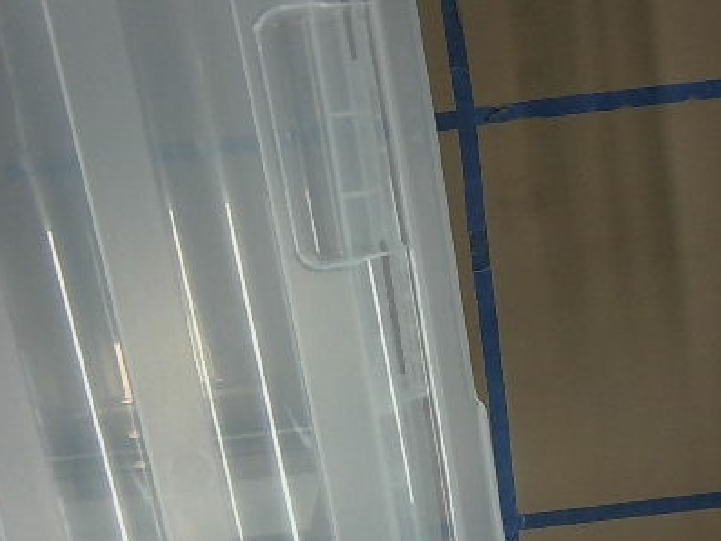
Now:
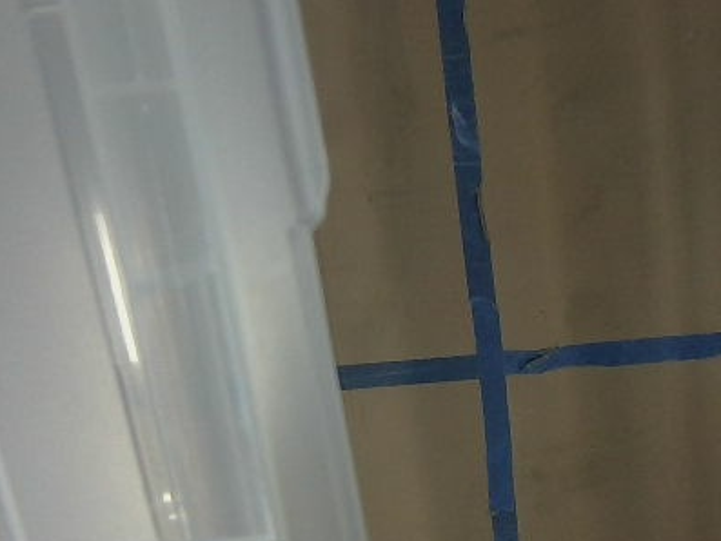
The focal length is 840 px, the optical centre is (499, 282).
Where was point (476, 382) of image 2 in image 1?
[456, 131]
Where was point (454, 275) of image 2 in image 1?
[439, 51]
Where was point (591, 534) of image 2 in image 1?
[540, 247]
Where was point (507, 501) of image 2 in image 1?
[480, 223]
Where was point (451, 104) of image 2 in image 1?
out of view
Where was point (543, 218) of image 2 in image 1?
[499, 8]
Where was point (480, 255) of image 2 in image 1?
[456, 36]
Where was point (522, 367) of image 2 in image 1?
[487, 119]
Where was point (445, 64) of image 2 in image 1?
out of view
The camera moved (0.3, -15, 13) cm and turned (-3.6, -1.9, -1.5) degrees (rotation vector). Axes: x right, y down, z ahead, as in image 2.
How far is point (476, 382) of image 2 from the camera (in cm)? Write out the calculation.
In image 1: (456, 131)
Lens distortion: small
With the camera's turn undone = (456, 131) rotated by (3.6, 1.9, 1.5) degrees = (488, 75)
Parallax in y = 75 − 382 = -307 px
Pixels from centre = 75 − 282 = -207 px
Depth = (focal length × move down − pixels from centre × move ahead) ÷ parallax = (840 × (-15) − (-207) × 13) ÷ (-307) = (-12600 − (-2691)) ÷ (-307) = -9909 ÷ (-307) = 32.3 cm
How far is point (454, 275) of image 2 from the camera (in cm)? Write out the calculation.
In image 1: (439, 51)
Lens distortion: small
With the camera's turn undone = (439, 51) rotated by (3.6, 1.9, 1.5) degrees = (473, -8)
Parallax in y = -8 − 275 = -283 px
Pixels from centre = -8 − 282 = -290 px
Depth = (focal length × move down − pixels from centre × move ahead) ÷ parallax = (840 × (-15) − (-290) × 13) ÷ (-283) = (-12600 − (-3770)) ÷ (-283) = -8830 ÷ (-283) = 31.2 cm
